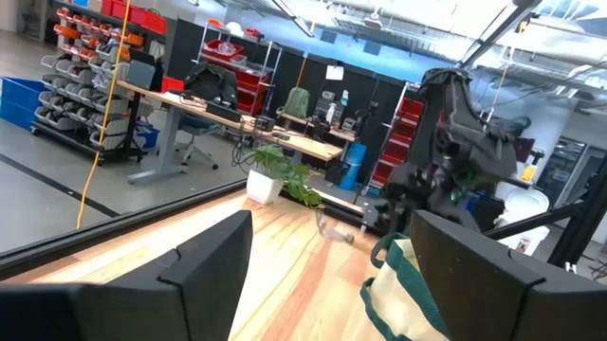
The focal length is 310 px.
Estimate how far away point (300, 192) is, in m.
0.770
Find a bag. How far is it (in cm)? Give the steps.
Location: (296, 105)
Endpoints: (292, 115), (297, 87)
Size in pixels = √((297 - 292)² + (115 - 87)²) = 28 px
Physical size ≈ 39.2 cm
Depth = focal length × physical size / size in pixels = 310 × 39.2 / 28 = 434.0 cm
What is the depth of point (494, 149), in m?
0.424
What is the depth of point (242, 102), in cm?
428.2
